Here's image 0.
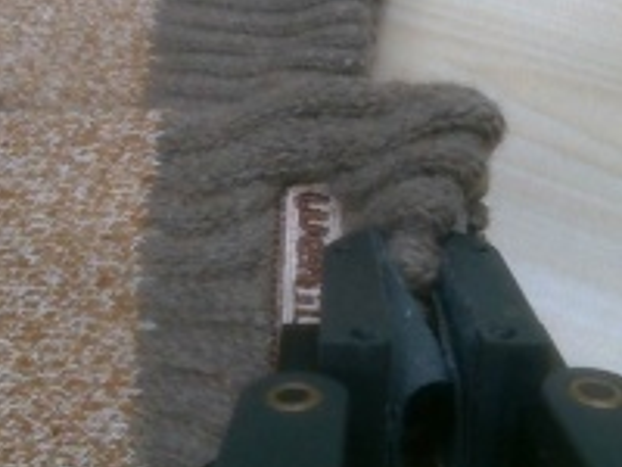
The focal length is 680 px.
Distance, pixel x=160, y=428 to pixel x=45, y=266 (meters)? 0.046 m.
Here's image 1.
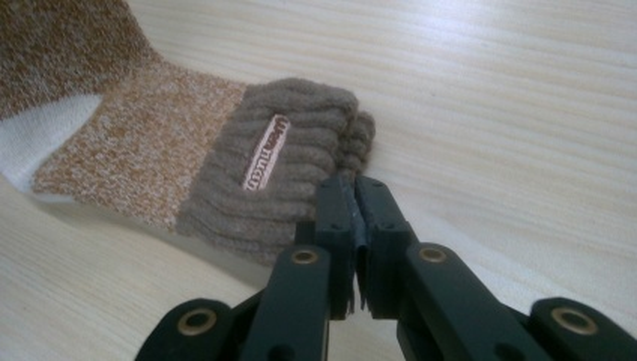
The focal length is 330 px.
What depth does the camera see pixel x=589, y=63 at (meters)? 0.177 m.
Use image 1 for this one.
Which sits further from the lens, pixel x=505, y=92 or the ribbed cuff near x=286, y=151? Pixel x=505, y=92.
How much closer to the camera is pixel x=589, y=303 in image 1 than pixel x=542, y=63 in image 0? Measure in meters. 0.064 m.
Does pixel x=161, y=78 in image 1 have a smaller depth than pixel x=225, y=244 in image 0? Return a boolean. False
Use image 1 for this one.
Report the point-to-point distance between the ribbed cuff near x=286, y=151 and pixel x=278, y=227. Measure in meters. 0.035 m.
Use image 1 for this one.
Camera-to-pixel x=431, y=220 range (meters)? 0.159 m.
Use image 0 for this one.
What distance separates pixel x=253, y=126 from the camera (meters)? 0.149 m.
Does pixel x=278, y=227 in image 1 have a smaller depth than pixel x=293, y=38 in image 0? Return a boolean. True
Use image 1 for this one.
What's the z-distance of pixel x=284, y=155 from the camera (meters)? 0.146 m.
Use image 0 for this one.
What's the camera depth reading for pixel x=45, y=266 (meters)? 0.154 m.
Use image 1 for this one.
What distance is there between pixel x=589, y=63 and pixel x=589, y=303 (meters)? 0.127 m.
